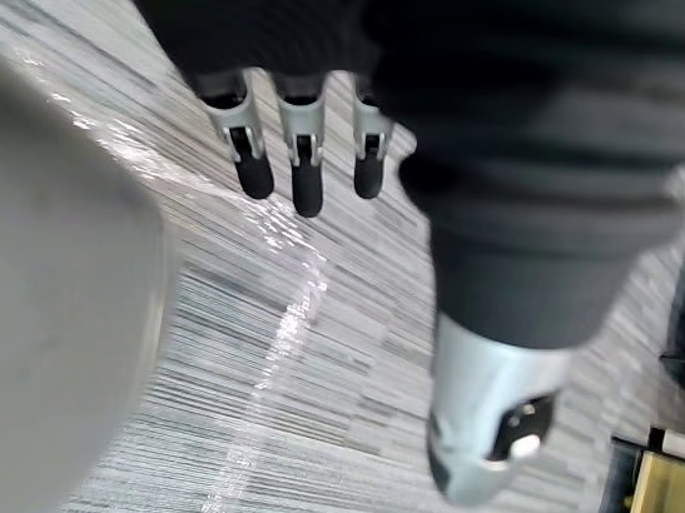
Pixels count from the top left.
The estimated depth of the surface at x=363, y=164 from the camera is 20 centimeters.
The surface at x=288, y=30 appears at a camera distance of 9 centimeters.
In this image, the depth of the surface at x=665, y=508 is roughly 106 centimeters.
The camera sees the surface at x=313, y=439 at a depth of 63 centimeters.
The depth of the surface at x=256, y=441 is 58 centimeters.
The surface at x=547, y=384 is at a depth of 7 centimeters.
